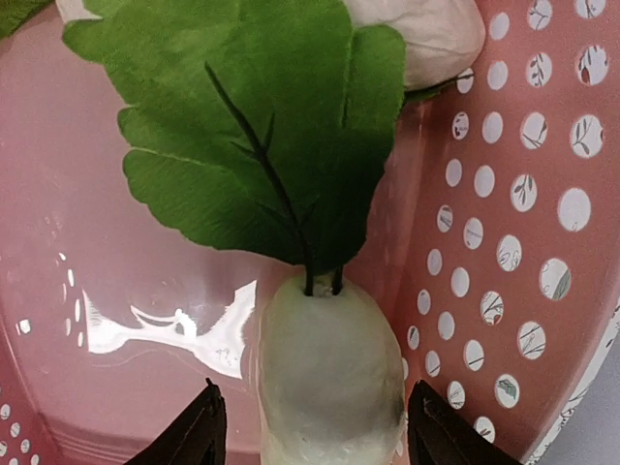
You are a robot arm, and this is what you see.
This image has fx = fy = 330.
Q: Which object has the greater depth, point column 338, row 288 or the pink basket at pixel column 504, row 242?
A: point column 338, row 288
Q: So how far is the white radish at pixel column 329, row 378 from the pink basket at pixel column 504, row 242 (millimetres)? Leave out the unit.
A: 57
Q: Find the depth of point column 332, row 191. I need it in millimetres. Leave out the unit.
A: 78
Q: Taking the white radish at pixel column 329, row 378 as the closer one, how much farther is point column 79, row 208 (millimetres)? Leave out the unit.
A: 21
